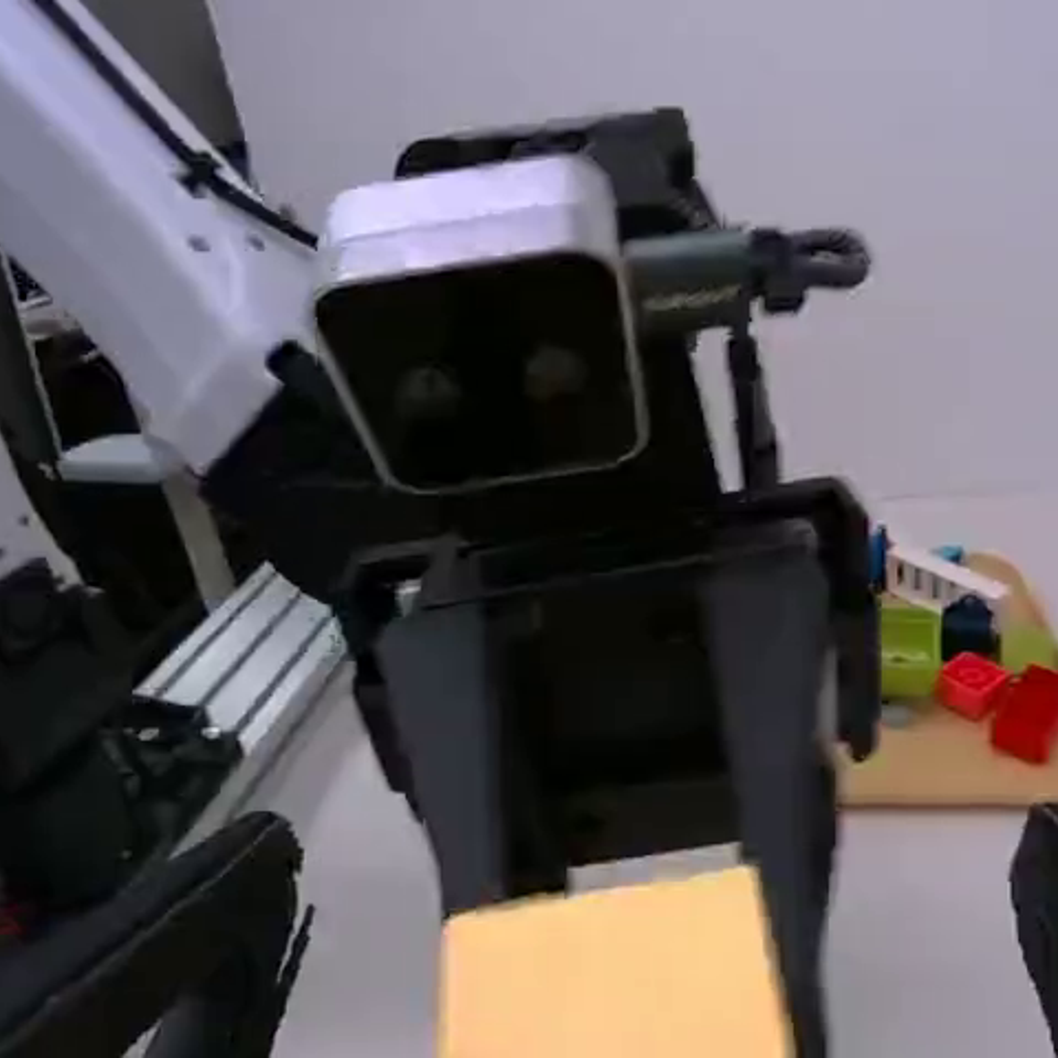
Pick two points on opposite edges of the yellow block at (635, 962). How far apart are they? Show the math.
Physical span ≈ 3.2 cm
Edges: (444, 962), (772, 962)
Span in the image = 772 − 444 = 328 px
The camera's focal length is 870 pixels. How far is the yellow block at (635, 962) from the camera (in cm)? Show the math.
Depth = focal length × physical span / span in the image = 870 × 3.2 / 328 = 8.5 cm
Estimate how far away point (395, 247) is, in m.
0.11
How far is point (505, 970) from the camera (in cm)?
8.2
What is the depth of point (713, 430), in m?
0.82
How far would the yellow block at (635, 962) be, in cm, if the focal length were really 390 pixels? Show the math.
Depth = focal length × physical span / span in the image = 390 × 3.2 / 328 = 3.8 cm
